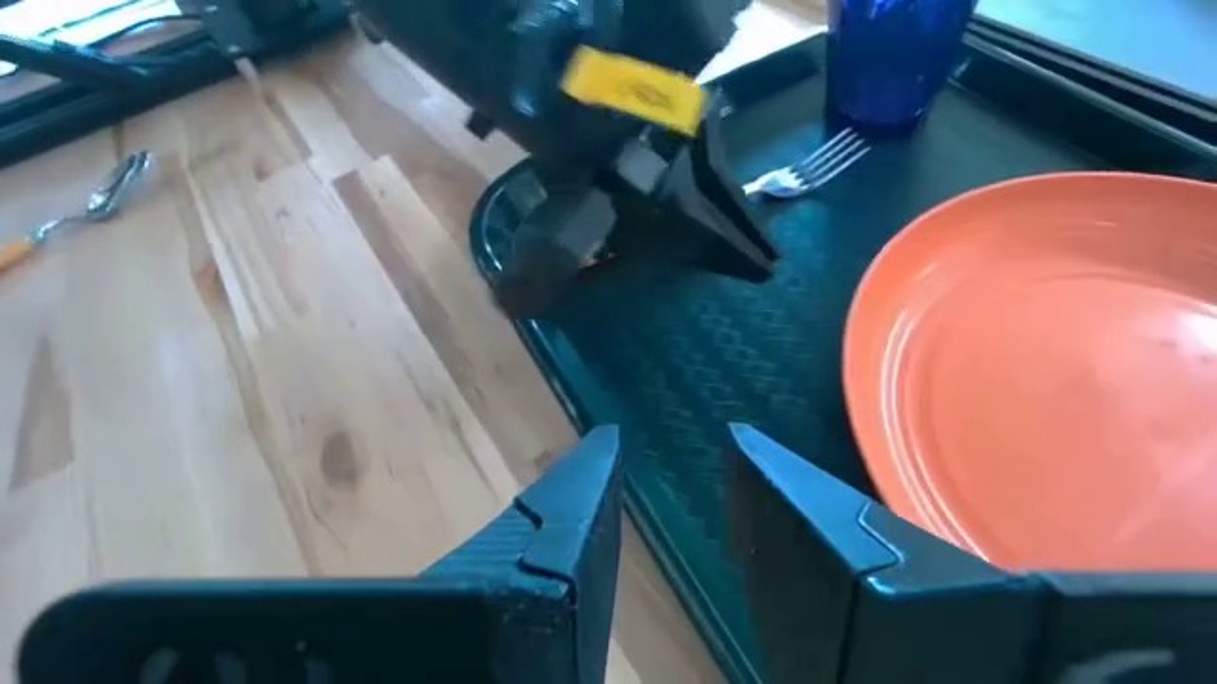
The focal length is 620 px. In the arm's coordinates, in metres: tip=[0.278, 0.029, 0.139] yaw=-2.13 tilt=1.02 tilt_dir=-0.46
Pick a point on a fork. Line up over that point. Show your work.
Fork: pixel (795, 179)
Where the gripper would land: (714, 635)
Error right in the image ≈ 0.072 m
Error up in the image ≈ 0.255 m
Image right, in the arm's axes = (cos(yaw), sin(yaw)) = (cos(-2.13), sin(-2.13)) = (-0.531, -0.848)
Image up, in the arm's axes = (-sin(yaw), cos(yaw)) = (0.848, -0.531)
Move = error right × image right + error up × image up = 0.072 × (-0.531, -0.848) + 0.255 × (0.848, -0.531) = (0.178, -0.196) m
Target = tip + move = (0.278, 0.029) + (0.178, -0.196) = (0.456, -0.167) m
Distance to move = √(0.178² + (-0.196)²) = 0.265 m
Lined up already (within 0.02 m)? 0.265 ≥ 0.02, so no
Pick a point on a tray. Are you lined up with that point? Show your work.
Tray: pixel (674, 350)
Where the gripper would land: (714, 635)
Error right in the image ≈ -0.008 m
Error up in the image ≈ 0.135 m
Image right, in the arm's axes = (cos(yaw), sin(yaw)) = (cos(-2.13), sin(-2.13)) = (-0.531, -0.848)
Image up, in the arm's axes = (-sin(yaw), cos(yaw)) = (0.848, -0.531)
Move = error right × image right + error up × image up = -0.008 × (-0.531, -0.848) + 0.135 × (0.848, -0.531) = (0.119, -0.065) m
Target = tip + move = (0.278, 0.029) + (0.119, -0.065) = (0.397, -0.036) m
Distance to move = √(0.119² + (-0.065)²) = 0.136 m
Lined up (within 0.02 m)? 0.136 ≥ 0.02, so no
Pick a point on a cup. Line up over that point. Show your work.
Cup: pixel (894, 37)
Where the gripper would land: (714, 635)
Error right in the image ≈ 0.129 m
Error up in the image ≈ 0.291 m
Image right, in the arm's axes = (cos(yaw), sin(yaw)) = (cos(-2.13), sin(-2.13)) = (-0.531, -0.848)
Image up, in the arm's axes = (-sin(yaw), cos(yaw)) = (0.848, -0.531)
Move = error right × image right + error up × image up = 0.129 × (-0.531, -0.848) + 0.291 × (0.848, -0.531) = (0.178, -0.264) m
Target = tip + move = (0.278, 0.029) + (0.178, -0.264) = (0.456, -0.235) m
Distance to move = √(0.178² + (-0.264)²) = 0.318 m
Lined up already (within 0.02 m)? 0.318 ≥ 0.02, so no
